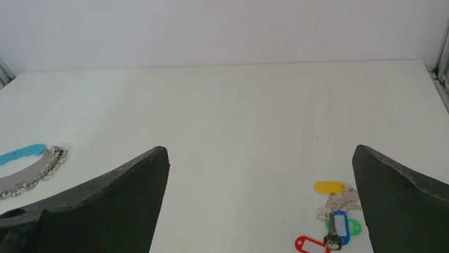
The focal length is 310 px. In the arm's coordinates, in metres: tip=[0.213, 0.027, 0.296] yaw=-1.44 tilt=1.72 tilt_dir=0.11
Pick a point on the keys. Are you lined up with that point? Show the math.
Keys: at (335, 219)
Where the gripper would land if it went straight down: below the image
Offset right in the image ≈ 0.068 m
Offset up in the image ≈ 0.123 m
Image right, in the arm's axes = (cos(yaw), sin(yaw)) = (cos(-1.44), sin(-1.44)) = (0.130, -0.991)
Image up, in the arm's axes = (-sin(yaw), cos(yaw)) = (0.991, 0.130)
Move = offset right · image right + offset up · image up = 0.068 · (0.130, -0.991) + 0.123 · (0.991, 0.130) = (0.131, -0.051) m
Target = tip + move = (0.213, 0.027) + (0.131, -0.051) = (0.344, -0.024) m
Distance to move = √(0.131² + (-0.051)²) = 0.141 m
Lined up (within 0.02 m)? 0.141 ≥ 0.02, so no
